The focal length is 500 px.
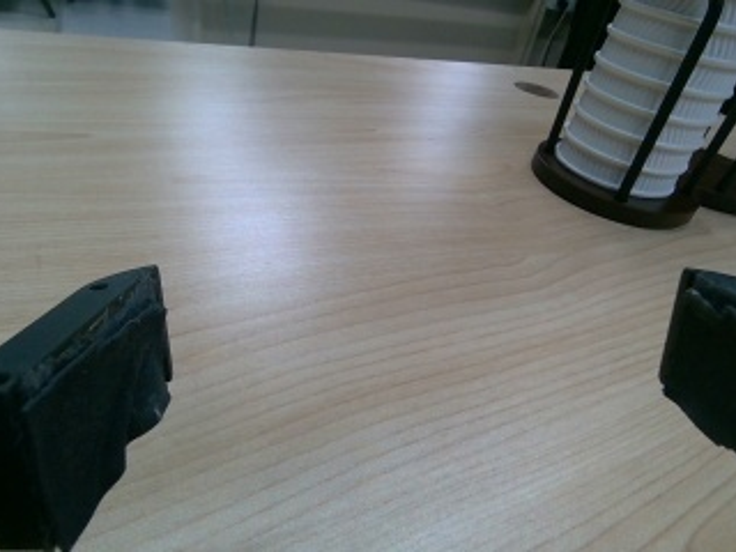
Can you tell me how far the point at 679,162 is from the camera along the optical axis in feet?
0.977

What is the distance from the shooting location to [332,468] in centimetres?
13.8

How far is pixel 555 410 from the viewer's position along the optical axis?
171 millimetres

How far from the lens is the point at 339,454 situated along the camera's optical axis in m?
0.142

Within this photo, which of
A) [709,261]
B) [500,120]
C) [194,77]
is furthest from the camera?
[500,120]

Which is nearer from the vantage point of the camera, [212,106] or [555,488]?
[555,488]

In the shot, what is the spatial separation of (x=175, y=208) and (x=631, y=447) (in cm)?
20.4

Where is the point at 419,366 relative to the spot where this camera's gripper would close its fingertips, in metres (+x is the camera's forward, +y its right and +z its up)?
(0.064, 0.009, -0.030)

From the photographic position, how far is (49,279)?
0.175m

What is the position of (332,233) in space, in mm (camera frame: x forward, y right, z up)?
(233, -17, 20)

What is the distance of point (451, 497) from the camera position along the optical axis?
13.7 centimetres

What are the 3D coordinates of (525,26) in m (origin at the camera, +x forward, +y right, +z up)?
(1.782, 0.563, 0.893)

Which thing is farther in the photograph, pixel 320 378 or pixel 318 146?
pixel 318 146

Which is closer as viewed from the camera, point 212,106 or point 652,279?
point 652,279

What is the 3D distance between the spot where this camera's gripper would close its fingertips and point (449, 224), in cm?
15.5

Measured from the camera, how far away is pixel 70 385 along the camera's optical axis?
63 millimetres

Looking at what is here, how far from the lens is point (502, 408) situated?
0.547 ft

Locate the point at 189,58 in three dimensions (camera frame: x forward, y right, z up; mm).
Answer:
(399, -143, 175)

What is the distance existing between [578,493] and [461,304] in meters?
0.084

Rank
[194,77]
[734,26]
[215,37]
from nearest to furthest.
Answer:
1. [734,26]
2. [194,77]
3. [215,37]

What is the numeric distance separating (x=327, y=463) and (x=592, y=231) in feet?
0.707

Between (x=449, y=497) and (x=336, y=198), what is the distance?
0.163 metres

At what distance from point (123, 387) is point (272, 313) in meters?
0.108

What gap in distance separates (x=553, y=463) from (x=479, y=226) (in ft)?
0.458

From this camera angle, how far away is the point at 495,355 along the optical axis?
0.187 meters

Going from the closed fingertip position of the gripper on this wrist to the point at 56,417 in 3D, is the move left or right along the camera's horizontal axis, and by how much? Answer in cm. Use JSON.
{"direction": "left", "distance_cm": 4.7}

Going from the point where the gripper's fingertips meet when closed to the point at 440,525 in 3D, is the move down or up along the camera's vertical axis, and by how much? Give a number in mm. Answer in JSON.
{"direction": "down", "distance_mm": 63}
